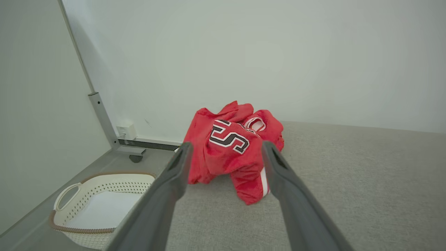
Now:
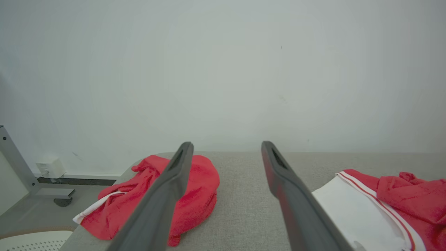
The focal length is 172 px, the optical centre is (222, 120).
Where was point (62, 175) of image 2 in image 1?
[134, 138]
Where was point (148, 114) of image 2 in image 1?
[209, 89]
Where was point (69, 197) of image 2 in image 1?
[141, 155]
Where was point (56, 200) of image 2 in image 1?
[131, 157]
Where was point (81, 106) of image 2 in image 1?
[155, 80]
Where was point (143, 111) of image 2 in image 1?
[205, 85]
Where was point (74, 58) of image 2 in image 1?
[152, 38]
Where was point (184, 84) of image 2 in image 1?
[244, 61]
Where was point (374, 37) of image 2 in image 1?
out of view
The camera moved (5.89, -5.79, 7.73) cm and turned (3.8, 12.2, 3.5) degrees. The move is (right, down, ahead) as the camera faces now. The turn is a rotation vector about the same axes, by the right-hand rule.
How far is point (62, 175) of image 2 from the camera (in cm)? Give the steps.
Match in image 1: (134, 138)
Lens distortion: too large to triangulate
Depth by eye ~ 79.5 cm
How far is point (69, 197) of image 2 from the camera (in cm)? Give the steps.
Match in image 1: (141, 155)
Lens distortion: too large to triangulate
Depth by eye ~ 69.4 cm
